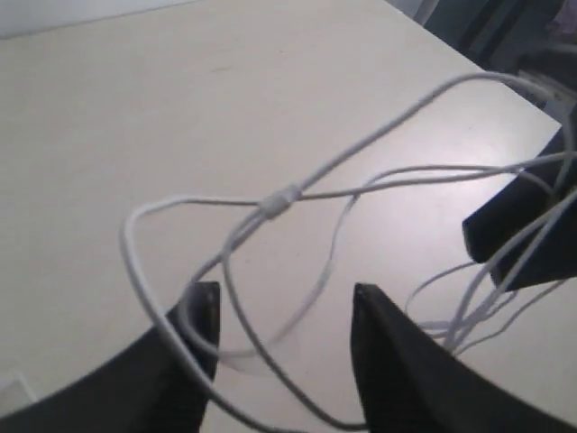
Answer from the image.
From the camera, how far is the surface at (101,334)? around 344 mm
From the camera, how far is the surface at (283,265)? around 431 mm
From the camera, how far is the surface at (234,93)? around 581 mm
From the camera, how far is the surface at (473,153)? around 648 mm
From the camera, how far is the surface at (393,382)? around 95 mm
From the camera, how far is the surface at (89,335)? around 341 mm
